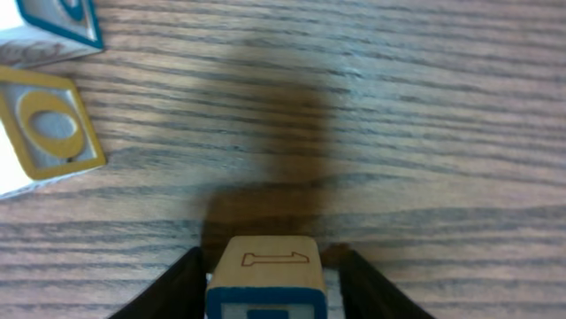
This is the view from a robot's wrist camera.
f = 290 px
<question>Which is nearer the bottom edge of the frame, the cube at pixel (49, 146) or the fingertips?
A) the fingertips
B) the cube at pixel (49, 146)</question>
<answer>A</answer>
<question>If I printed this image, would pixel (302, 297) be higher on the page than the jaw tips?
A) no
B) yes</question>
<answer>A</answer>
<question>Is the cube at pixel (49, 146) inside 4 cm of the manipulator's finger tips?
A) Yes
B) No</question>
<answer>B</answer>
